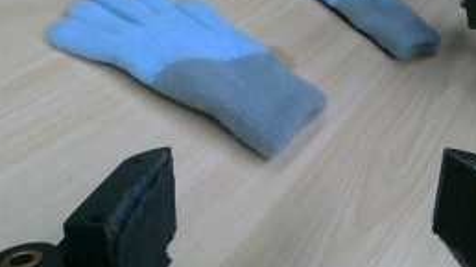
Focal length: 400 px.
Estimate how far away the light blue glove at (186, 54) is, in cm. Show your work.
Actual size ≈ 13.2 cm
Edges: (81, 0), (310, 118)
Apparent size = √((310 - 81)² + (118 - 0)²) = 258 px
Distance = focal length · actual size / apparent size = 400 · 13.2 / 258 = 20.5 cm
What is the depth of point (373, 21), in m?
0.284
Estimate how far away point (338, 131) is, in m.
0.215
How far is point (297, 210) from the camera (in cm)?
17.4
